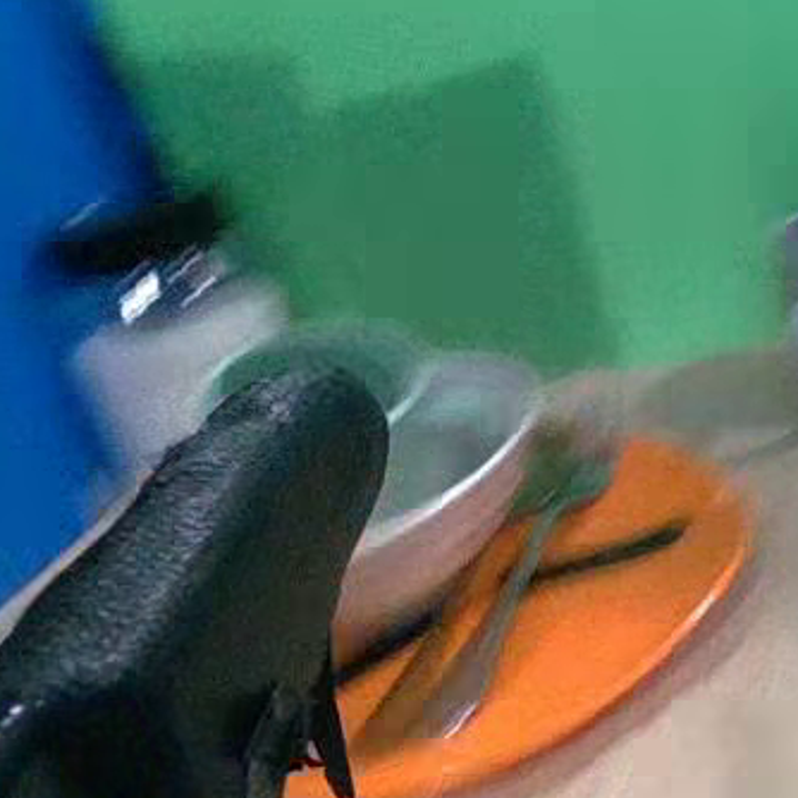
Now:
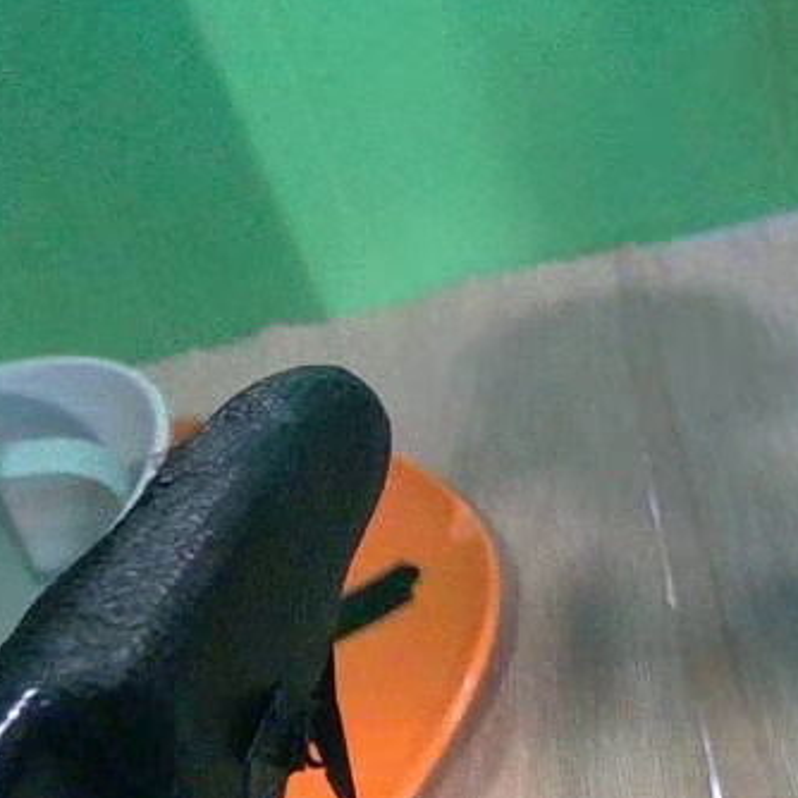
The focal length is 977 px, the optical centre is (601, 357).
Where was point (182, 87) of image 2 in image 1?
[543, 186]
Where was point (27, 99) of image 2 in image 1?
[440, 191]
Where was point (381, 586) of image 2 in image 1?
[662, 526]
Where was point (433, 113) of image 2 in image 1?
[721, 212]
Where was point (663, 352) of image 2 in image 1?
out of view
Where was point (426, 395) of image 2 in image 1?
[696, 422]
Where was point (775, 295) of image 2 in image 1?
out of view
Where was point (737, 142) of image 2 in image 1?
out of view
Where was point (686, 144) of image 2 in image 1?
out of view
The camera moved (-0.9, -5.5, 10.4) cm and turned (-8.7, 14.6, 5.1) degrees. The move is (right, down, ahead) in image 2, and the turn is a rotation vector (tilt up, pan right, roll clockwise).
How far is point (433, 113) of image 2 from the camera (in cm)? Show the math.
In image 1: (721, 212)
Lens distortion: small
With the camera's turn undone = (721, 212) rotated by (8.7, -14.6, -5.1) degrees = (450, 55)
Disparity in y = 55 - 113 = -58 px
Pixels from centre = 55 - 357 = -302 px
Depth = (focal length · move down - pixels from centre · move ahead) / disparity = (977 · (-5.5) - (-302) · 10.4) / (-58) = (-5373.5 - (-3140.8)) / (-58) = -2232.7 / (-58) = 38.5 cm
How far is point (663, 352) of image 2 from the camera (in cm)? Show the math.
In image 1: out of view, so can't triangulate
Depth ≈ 36.4 cm
